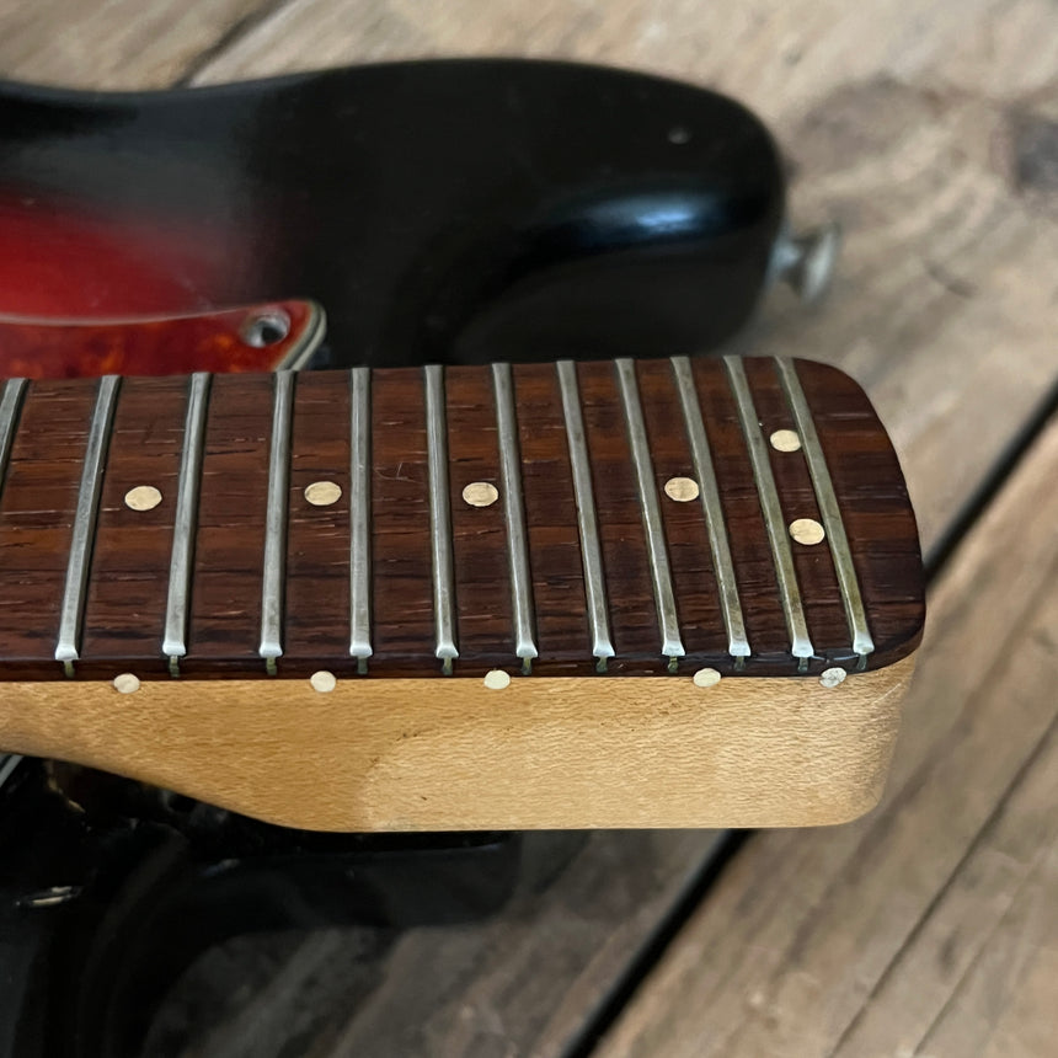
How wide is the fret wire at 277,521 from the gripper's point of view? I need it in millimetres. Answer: 2 mm
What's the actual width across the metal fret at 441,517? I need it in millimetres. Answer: 2 mm
